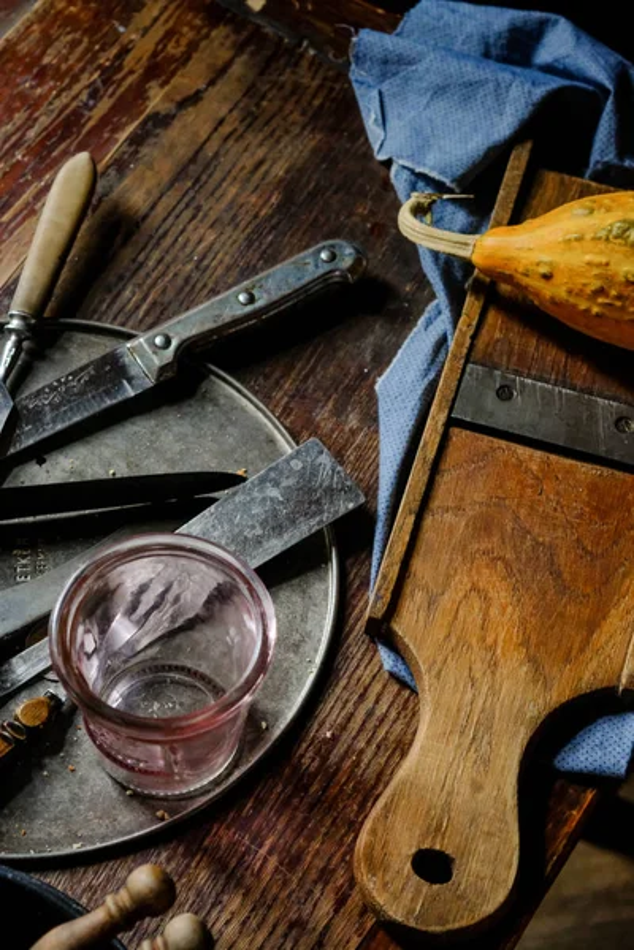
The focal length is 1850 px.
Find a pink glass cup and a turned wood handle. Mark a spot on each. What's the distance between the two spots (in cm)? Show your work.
Pink glass cup: pixel (164, 657), depth ~ 81.4 cm
Turned wood handle: pixel (54, 235), depth ~ 88.8 cm
Offset across the image ~ 20.4 cm
Depth offset = 88.8 - 81.4 = 7.4 cm
Distance = sqrt(offset across the image**2 + depth offset**2) = sqrt(20.4**2 + 7.4**2) = 21.7 cm
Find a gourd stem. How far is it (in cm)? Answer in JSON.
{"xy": [430, 231], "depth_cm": 87.9}
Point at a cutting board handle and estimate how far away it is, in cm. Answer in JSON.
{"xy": [447, 809], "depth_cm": 76.3}
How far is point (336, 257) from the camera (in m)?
0.895
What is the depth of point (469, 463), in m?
0.833
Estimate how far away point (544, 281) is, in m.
0.846
